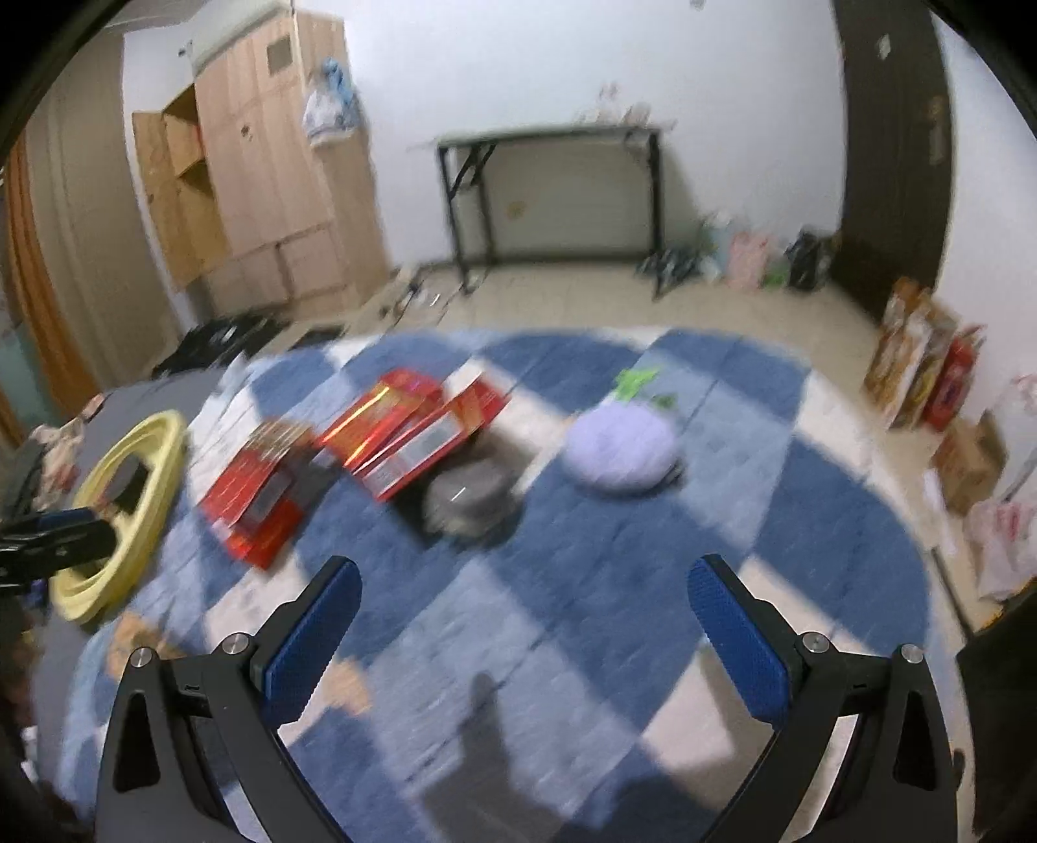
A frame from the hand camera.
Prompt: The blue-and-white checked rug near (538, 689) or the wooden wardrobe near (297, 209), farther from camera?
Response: It would be the wooden wardrobe.

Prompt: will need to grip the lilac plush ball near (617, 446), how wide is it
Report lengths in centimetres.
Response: Around 6.4 centimetres, I'd say.

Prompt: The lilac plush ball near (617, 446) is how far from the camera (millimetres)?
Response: Looks like 210 millimetres.

